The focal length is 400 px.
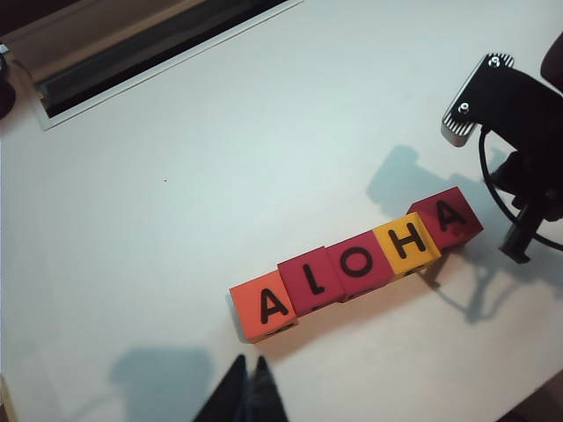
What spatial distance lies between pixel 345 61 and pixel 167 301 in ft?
1.232

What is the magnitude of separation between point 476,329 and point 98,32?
0.607m

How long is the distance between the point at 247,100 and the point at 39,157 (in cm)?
27.1

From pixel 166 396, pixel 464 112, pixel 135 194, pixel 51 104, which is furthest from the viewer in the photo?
pixel 51 104

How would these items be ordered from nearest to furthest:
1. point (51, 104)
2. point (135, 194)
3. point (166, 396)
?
point (166, 396) < point (135, 194) < point (51, 104)

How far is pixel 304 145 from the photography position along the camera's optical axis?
1.613 feet

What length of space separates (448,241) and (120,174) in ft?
1.250

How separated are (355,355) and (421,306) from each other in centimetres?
8.5

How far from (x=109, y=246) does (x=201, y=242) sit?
0.341 ft

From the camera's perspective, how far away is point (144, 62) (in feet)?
1.808

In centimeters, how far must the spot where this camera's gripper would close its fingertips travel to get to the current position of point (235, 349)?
33.2

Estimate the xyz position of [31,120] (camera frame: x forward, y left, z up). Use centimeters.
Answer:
(52.4, 33.7, 11.9)

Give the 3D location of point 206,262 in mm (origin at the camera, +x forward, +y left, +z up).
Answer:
(442, 92, -56)

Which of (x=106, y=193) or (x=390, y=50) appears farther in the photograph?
(x=390, y=50)

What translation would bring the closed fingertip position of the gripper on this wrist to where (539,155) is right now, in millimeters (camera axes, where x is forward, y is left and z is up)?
(192, -188, 79)

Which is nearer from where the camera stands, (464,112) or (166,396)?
(464,112)

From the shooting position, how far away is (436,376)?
1.279 ft

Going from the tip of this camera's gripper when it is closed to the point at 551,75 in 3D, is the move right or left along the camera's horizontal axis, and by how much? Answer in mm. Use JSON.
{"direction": "right", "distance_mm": 159}

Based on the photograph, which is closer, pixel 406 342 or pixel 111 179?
pixel 406 342

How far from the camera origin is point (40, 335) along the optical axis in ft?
1.384

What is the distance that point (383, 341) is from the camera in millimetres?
404

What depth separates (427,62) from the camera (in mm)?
528

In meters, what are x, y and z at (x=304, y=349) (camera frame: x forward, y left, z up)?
(0.405, -0.016, -0.139)

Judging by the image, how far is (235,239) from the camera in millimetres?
451

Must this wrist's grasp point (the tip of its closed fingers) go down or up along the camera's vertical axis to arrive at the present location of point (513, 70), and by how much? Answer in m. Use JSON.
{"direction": "up", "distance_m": 0.141}

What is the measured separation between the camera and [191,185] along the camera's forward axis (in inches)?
18.83

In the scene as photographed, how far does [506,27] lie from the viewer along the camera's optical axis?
54.4cm
